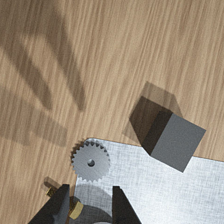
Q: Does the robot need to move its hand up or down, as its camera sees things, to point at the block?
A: up
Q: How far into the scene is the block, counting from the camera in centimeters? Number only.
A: 18.7
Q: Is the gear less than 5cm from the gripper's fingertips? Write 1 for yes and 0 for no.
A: 0
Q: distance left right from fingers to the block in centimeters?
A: 7.9 right
